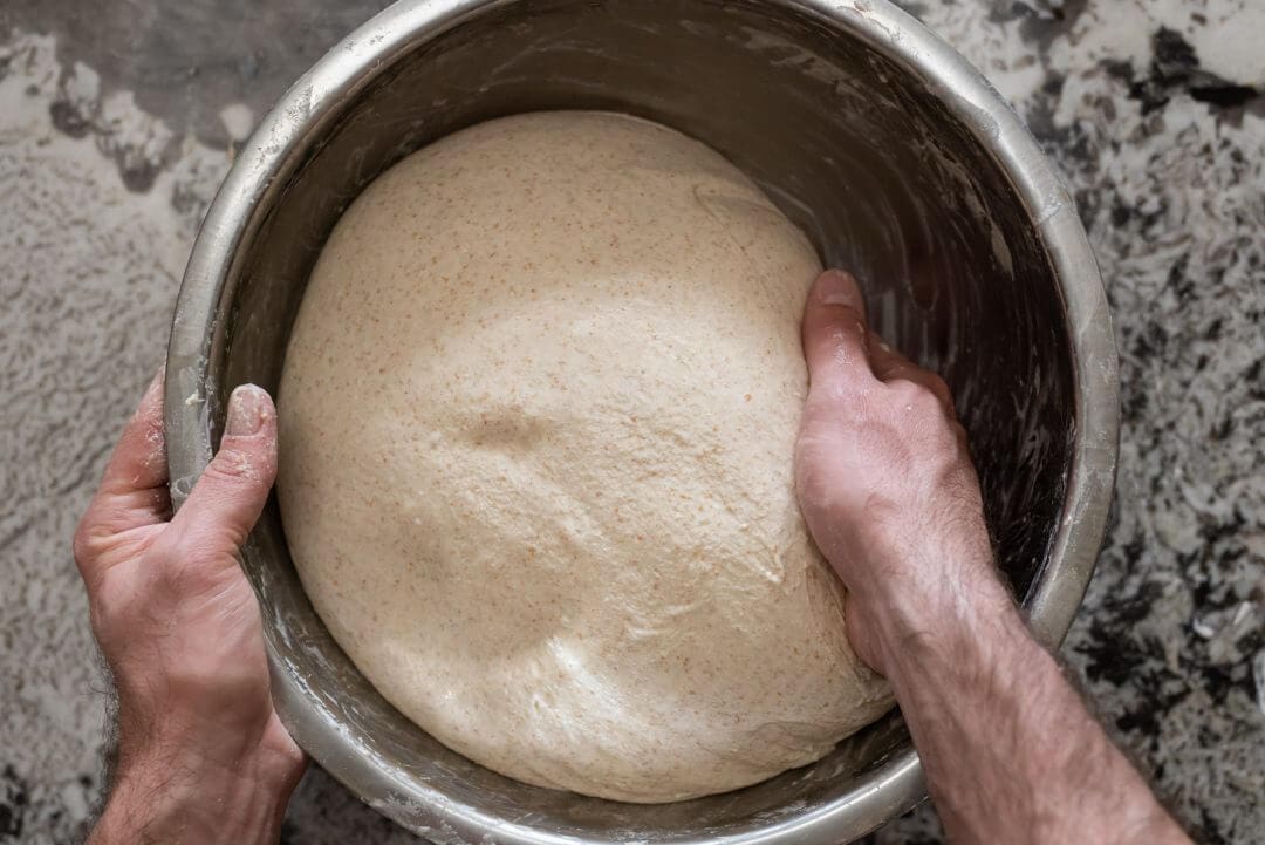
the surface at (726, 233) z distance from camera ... 864mm
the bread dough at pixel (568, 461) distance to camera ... 821mm
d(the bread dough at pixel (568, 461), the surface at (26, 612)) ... 327mm
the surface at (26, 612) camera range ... 926mm
